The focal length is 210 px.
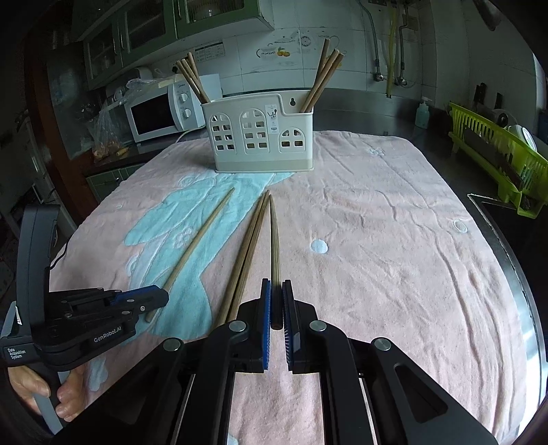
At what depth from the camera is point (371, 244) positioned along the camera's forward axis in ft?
0.747

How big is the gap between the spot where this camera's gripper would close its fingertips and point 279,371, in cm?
7.4

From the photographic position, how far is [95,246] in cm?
27.4

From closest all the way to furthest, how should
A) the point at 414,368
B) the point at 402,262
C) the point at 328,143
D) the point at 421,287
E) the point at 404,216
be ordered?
the point at 414,368, the point at 421,287, the point at 402,262, the point at 404,216, the point at 328,143

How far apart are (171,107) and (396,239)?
948mm

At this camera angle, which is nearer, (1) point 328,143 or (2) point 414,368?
(2) point 414,368

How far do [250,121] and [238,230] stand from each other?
0.191 metres

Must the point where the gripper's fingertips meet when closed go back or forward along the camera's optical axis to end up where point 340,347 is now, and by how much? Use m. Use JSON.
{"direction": "back", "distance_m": 0.066}

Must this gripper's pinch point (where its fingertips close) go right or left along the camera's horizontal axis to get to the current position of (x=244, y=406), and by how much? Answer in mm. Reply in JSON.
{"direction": "left", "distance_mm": 23}

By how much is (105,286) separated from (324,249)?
29.0 centimetres

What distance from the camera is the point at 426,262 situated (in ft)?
0.642

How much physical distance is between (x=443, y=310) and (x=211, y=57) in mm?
1357

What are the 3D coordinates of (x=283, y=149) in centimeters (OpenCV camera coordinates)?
(1.9, -14.6, 34.8)

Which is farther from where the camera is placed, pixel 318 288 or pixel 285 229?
pixel 285 229

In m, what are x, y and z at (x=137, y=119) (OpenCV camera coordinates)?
(-0.694, -0.581, 0.796)

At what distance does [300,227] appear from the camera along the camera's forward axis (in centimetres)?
26.0

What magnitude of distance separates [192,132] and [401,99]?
3.482 feet

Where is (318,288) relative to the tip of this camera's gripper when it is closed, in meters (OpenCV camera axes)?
(0.043, 0.017, 0.065)

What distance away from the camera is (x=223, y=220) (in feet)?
0.936

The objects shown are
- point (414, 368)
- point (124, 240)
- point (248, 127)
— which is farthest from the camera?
point (248, 127)

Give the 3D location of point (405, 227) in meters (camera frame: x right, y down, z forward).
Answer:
(0.173, -0.007, 0.238)

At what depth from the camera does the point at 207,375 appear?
0.167 feet

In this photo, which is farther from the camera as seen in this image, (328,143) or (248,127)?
(328,143)

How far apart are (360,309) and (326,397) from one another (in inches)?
5.63

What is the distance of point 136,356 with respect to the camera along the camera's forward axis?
5.84 inches

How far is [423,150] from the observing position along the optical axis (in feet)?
1.584

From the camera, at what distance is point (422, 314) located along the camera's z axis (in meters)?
0.153
